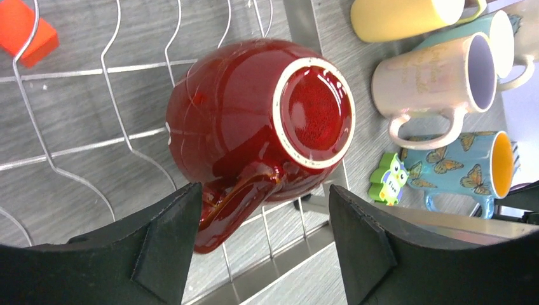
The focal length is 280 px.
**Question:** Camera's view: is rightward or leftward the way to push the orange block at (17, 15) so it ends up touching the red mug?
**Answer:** rightward

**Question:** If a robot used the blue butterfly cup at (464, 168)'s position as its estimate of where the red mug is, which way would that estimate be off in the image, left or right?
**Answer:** right

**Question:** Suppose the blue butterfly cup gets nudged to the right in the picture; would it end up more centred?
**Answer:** no

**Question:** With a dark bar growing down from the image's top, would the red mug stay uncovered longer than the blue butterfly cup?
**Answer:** no

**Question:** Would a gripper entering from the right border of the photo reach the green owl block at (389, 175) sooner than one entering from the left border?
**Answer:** yes

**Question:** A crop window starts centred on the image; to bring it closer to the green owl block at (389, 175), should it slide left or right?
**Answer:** right

